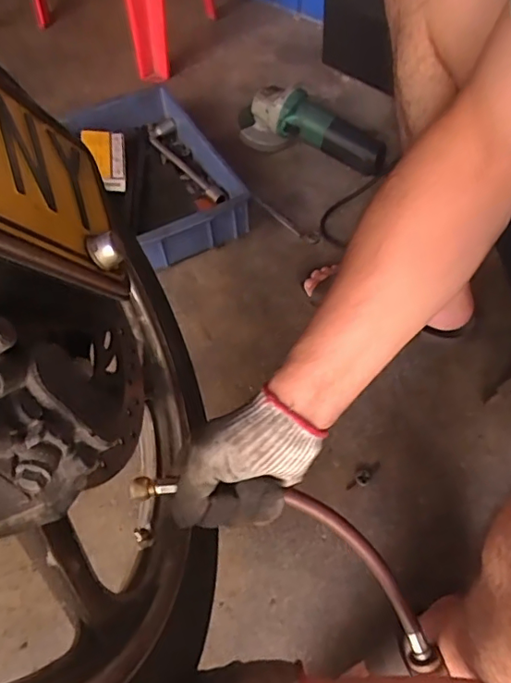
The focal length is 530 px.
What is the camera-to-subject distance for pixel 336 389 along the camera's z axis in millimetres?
393

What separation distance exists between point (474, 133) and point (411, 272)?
99 mm

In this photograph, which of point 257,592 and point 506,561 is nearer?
point 506,561

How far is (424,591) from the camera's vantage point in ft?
1.868

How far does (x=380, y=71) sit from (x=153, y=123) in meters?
0.561

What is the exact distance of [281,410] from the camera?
0.388 meters

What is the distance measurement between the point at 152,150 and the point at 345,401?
0.801m

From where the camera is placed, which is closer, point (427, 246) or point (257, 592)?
point (427, 246)

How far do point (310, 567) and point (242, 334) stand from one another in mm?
335

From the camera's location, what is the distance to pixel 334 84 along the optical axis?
3.877 ft

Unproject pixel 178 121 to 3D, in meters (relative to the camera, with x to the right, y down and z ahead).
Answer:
(-0.154, -0.442, 1.063)

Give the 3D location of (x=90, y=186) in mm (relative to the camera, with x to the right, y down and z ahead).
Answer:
(-101, -94, 321)

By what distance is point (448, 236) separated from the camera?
377mm

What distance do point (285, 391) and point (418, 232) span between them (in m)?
0.149

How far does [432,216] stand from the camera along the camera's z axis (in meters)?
0.372

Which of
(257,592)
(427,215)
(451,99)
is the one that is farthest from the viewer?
(257,592)

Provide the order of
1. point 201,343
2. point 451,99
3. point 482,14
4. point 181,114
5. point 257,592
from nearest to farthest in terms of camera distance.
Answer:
point 482,14, point 451,99, point 257,592, point 201,343, point 181,114

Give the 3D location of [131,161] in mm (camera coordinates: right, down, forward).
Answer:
(-231, -336, 985)

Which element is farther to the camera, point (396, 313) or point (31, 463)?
point (396, 313)

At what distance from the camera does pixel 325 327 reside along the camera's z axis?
39.1 centimetres

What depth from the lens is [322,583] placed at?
59.9cm

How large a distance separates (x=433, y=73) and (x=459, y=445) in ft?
1.467

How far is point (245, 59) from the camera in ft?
4.331
